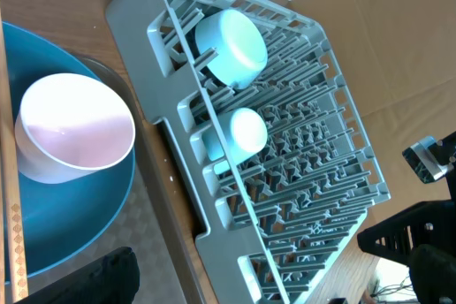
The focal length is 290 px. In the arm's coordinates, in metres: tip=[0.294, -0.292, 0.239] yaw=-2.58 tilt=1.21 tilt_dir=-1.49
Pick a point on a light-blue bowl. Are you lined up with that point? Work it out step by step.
Light-blue bowl: at (70, 209)
Where the gripper would land if lowered straight down: (33, 295)
Gap right in the image ≈ -0.002 m
Gap up in the image ≈ 0.070 m
Image right, in the arm's axes = (cos(yaw), sin(yaw)) = (cos(-2.58), sin(-2.58)) = (-0.846, -0.533)
Image up, in the arm's axes = (-sin(yaw), cos(yaw)) = (0.533, -0.846)
Move = gap right × image right + gap up × image up = -0.002 × (-0.846, -0.533) + 0.070 × (0.533, -0.846) = (0.039, -0.058) m
Target = tip + move = (0.294, -0.292) + (0.039, -0.058) = (0.333, -0.350) m
Length of the move = √(0.039² + (-0.058)²) = 0.070 m
Lined up (within 0.02 m)? 0.070 ≥ 0.02, so no
